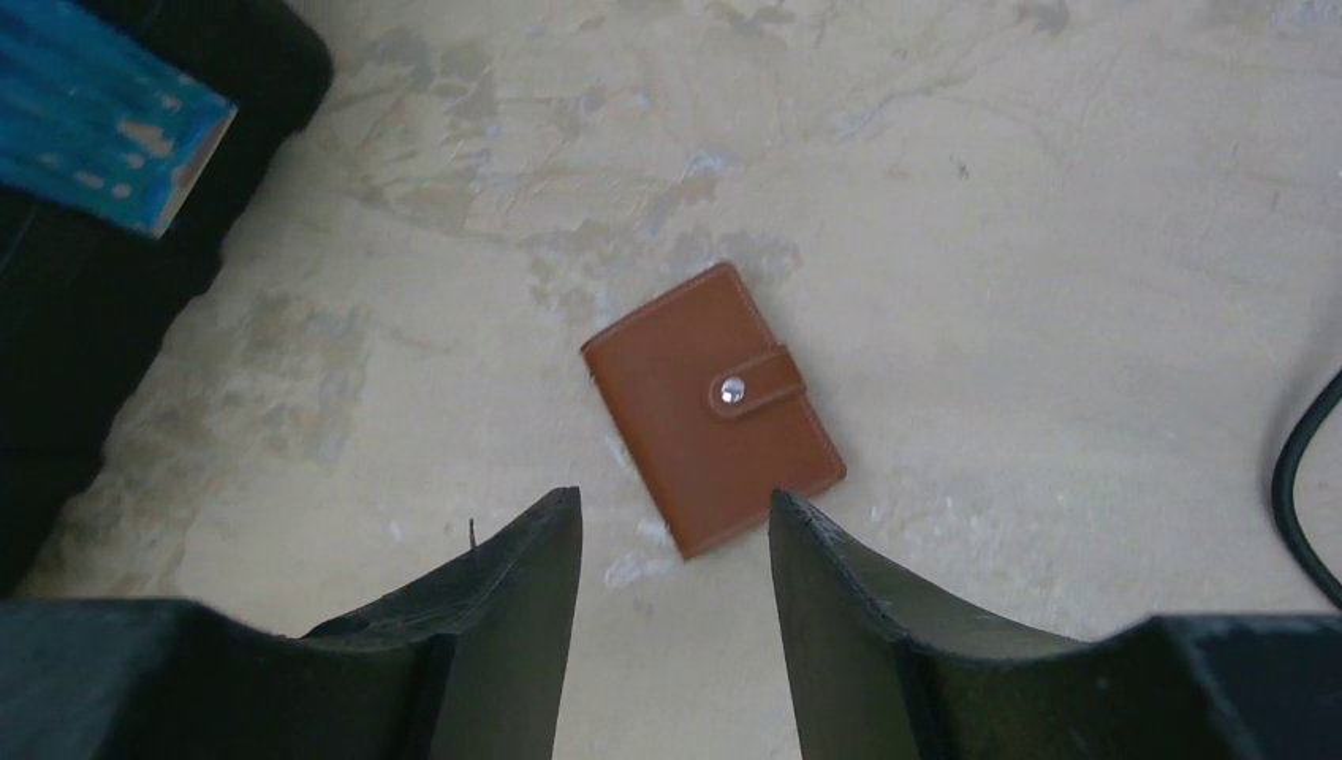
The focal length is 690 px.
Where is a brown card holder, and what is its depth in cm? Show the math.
Location: (697, 376)
Edges: (628, 450), (795, 364)
Span in pixels = sqrt((795 - 628)^2 + (450 - 364)^2) = 188 px
Actual span ≈ 7.9 cm
Distance from the camera = focal length * actual span / span in pixels = 690 * 7.9 / 188 = 29.0 cm
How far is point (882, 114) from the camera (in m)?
0.307
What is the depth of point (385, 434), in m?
0.332
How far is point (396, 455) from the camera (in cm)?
32.9
